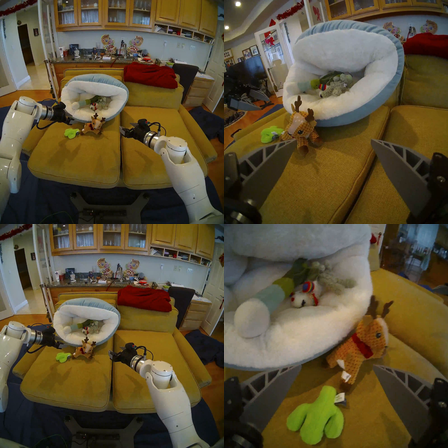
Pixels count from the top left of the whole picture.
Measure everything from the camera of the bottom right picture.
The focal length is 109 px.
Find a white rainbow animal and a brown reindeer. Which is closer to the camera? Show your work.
White rainbow animal: pixel (305, 297), depth ~ 26.0 cm
Brown reindeer: pixel (361, 347), depth ~ 22.3 cm
Depths: 22.3 < 26.0
Answer: brown reindeer
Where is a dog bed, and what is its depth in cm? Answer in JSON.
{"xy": [301, 345], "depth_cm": 18.1}
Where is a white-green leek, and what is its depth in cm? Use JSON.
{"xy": [261, 305], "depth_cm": 16.0}
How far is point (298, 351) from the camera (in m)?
0.180
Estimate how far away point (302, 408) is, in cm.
18.5
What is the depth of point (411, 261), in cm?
288.8
